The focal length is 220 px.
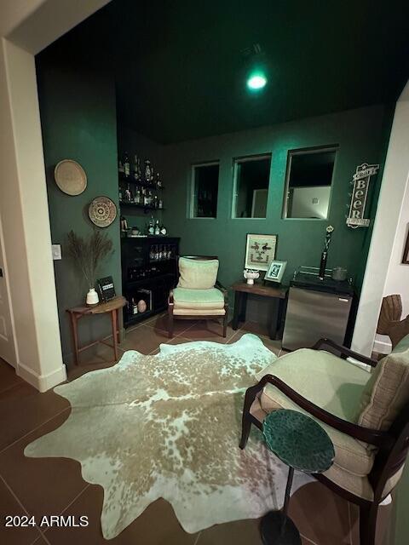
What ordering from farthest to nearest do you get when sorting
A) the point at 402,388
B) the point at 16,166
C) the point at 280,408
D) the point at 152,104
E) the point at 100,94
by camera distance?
1. the point at 152,104
2. the point at 100,94
3. the point at 16,166
4. the point at 280,408
5. the point at 402,388

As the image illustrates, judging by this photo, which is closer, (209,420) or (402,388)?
(402,388)

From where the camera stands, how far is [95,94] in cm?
212

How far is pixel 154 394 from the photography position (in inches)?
73.9

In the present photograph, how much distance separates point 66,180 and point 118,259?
0.93m

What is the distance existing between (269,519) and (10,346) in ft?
7.94

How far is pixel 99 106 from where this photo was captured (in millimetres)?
2160

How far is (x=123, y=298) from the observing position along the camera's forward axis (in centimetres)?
243

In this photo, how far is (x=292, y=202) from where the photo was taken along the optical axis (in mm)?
3430

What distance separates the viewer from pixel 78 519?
3.59 ft

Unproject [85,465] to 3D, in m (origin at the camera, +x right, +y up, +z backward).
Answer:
(-0.71, -1.16, -1.32)

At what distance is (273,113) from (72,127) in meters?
2.22

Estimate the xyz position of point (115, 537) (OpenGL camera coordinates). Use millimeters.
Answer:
(-415, -1236, -1029)

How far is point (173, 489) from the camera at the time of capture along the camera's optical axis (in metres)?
1.23

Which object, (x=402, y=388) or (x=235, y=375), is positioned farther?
(x=235, y=375)

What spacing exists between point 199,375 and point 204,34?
110 inches

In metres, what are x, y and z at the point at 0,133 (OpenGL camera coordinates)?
(-1.44, 0.98, -1.56)

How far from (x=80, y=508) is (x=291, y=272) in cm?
301

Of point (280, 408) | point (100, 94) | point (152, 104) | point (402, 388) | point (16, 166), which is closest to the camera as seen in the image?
point (402, 388)

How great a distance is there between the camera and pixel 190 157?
3646 millimetres

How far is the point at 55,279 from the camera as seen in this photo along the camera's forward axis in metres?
2.02

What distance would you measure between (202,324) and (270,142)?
9.02 feet

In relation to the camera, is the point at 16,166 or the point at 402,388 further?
the point at 16,166
